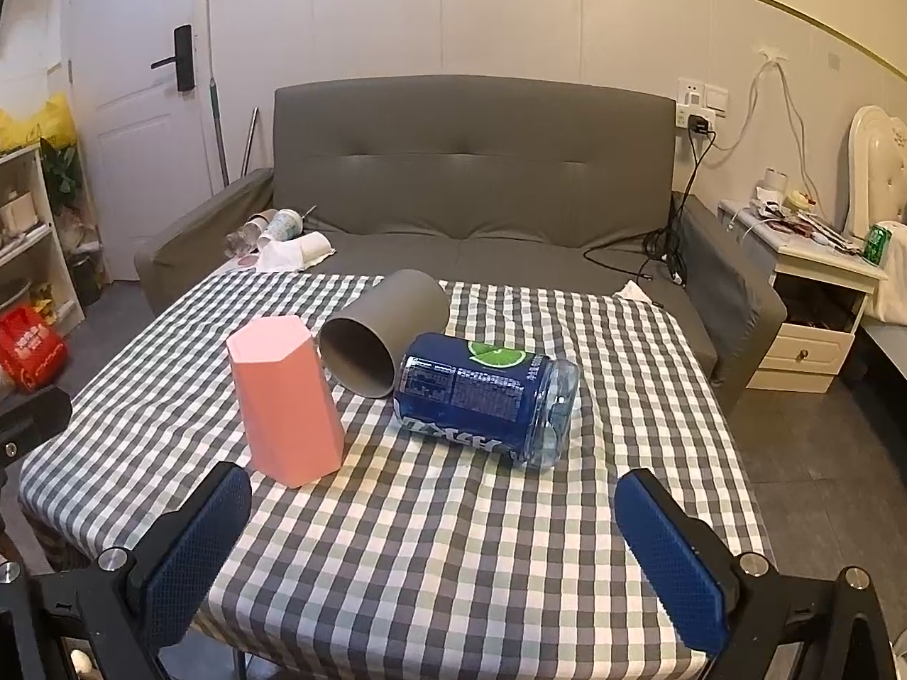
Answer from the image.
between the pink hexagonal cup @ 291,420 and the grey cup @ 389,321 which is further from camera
Looks like the grey cup.
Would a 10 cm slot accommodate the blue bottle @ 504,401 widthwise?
yes
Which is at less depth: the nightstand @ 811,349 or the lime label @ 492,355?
Should be the lime label.
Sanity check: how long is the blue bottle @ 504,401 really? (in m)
It's 0.108 m long.
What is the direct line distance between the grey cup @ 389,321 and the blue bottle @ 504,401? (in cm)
Estimated: 10.8 cm.
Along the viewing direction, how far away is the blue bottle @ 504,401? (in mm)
The blue bottle @ 504,401 sits about 253 mm away.
